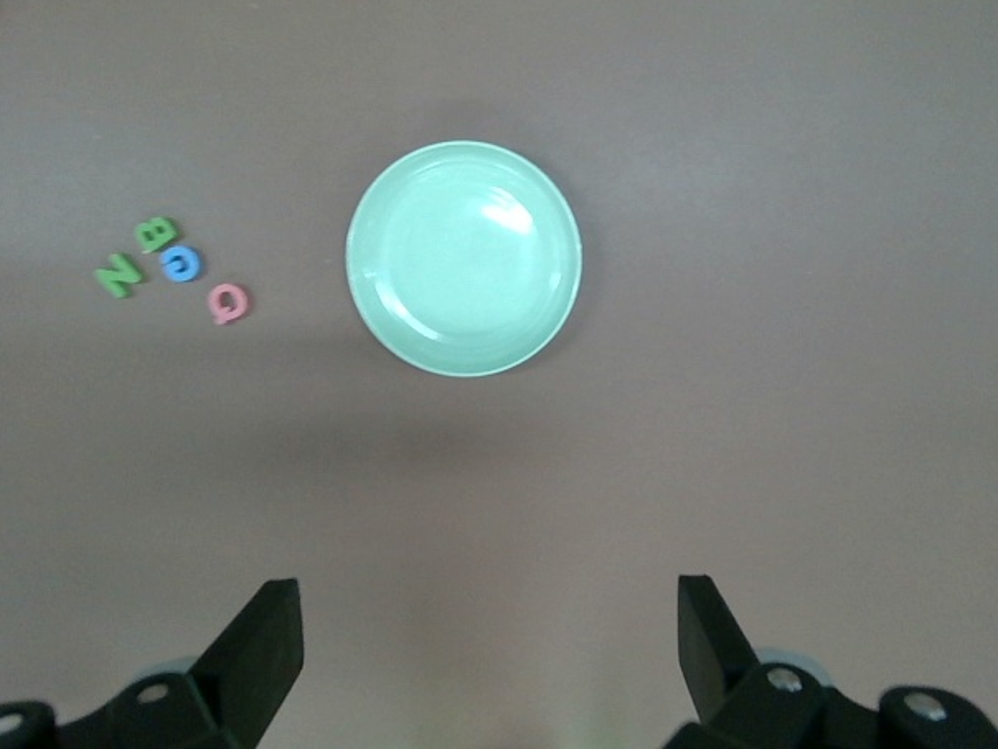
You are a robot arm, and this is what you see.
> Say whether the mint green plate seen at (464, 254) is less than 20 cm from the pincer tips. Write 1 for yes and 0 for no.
0
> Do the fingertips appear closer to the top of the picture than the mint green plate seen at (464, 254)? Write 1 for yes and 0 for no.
0
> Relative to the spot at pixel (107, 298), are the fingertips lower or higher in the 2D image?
lower
